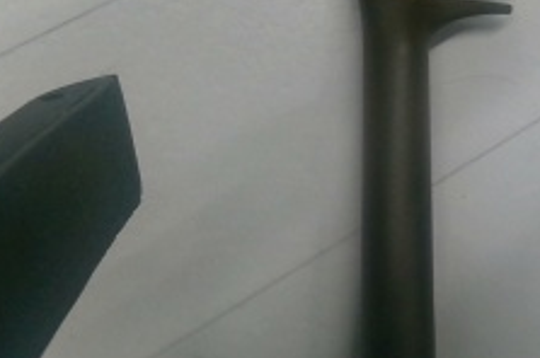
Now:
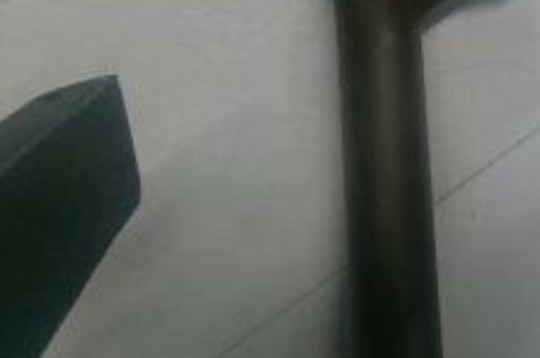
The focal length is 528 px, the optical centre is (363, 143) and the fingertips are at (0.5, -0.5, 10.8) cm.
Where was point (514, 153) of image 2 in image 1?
[500, 149]
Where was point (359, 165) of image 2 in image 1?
[374, 147]
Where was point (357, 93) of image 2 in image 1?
[375, 90]
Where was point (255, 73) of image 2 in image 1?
[295, 72]
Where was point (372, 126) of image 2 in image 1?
[386, 117]
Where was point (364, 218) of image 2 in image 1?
[375, 190]
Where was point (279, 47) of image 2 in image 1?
[316, 53]
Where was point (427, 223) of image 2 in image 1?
[427, 203]
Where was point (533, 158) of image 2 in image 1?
[516, 154]
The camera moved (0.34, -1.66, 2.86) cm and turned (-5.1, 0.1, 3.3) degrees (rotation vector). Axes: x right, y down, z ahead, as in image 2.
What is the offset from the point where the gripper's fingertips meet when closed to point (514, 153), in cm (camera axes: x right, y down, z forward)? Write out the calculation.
Match in image 1: (500, 149)
Lens distortion: small
Corrected for the turn = (500, 149) rotated by (5.1, -0.1, -3.3) degrees = (498, 94)
Parallax in y = 94 - 153 = -59 px
Pixels from centre = 94 - 143 = -49 px
Depth = (focal length · move down - pixels from centre · move ahead) / parallax = (528 · (-1.66) - (-49) · 2.86) / (-59) = (-876.48 - (-140.14)) / (-59) = -736.34 / (-59) = 12.5 cm
Right of the camera = (x - centre x) · depth / focal length = (514 - 363) · 12.5 / 528 = 3.6 cm
Down from the camera = (y - centre y) · depth / focal length = (153 - 143) · 12.5 / 528 = 0.2 cm
From the fingertips = (right, down, depth) - fingertips = (3.6, 0.2, 12.5) - (0.5, -0.5, 10.8) = (3.1, 0.7, 1.7) cm
Is that point where the fingertips would close? maybe
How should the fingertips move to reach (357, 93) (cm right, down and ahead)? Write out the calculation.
Match in image 1: (375, 90)
Lens distortion: small
Corrected for the turn = (375, 90) rotated by (5.1, -0.1, -3.3) degrees = (370, 41)
Parallax in y = 41 - 93 = -52 px
Pixels from centre = 41 - 143 = -102 px
Depth = (focal length · move down - pixels from centre · move ahead) / parallax = (528 · (-1.66) - (-102) · 2.86) / (-52) = (-876.48 - (-291.72)) / (-52) = -584.76 / (-52) = 11.2 cm
Right of the camera = (x - centre x) · depth / focal length = (357 - 363) · 11.2 / 528 = -0.1 cm
Down from the camera = (y - centre y) · depth / focal length = (93 - 143) · 11.2 / 528 = -1.1 cm
From the fingertips = (right, down, depth) - fingertips = (-0.1, -1.1, 11.2) - (0.5, -0.5, 10.8) = (-0.6, -0.6, 0.4) cm
Is that point where the fingertips would close? maybe
